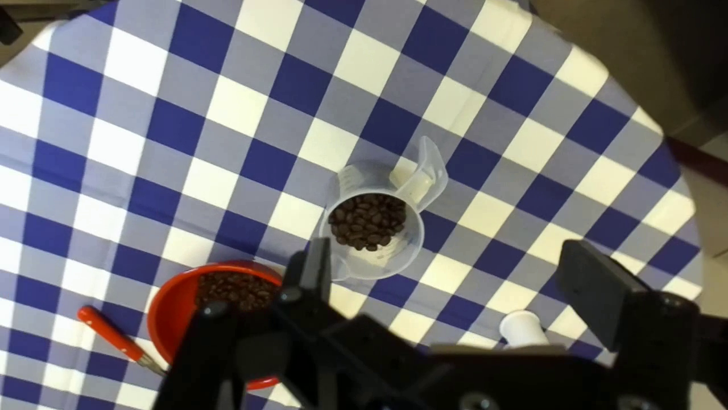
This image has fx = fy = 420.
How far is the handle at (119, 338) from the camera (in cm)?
47.9
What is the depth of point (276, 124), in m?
0.382
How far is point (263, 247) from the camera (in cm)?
44.3
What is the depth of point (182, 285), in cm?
44.6
